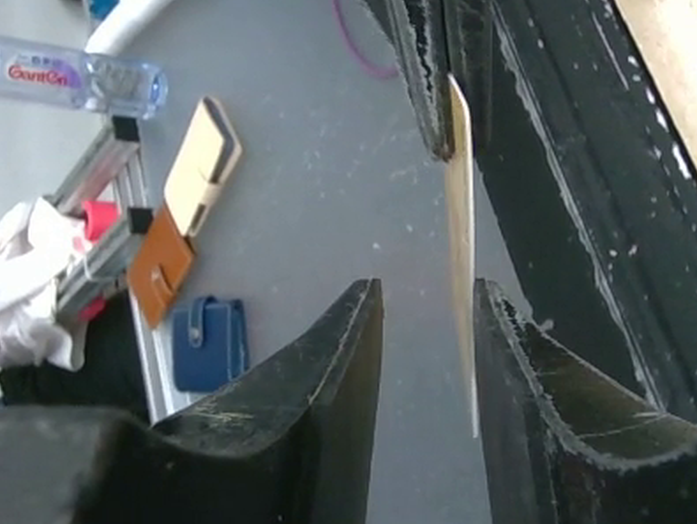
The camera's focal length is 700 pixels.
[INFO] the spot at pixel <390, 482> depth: 0.464 m
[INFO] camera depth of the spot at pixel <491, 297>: 0.126 m
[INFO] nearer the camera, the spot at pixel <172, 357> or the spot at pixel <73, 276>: The spot at pixel <172, 357>
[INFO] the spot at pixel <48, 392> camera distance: 1.009 m
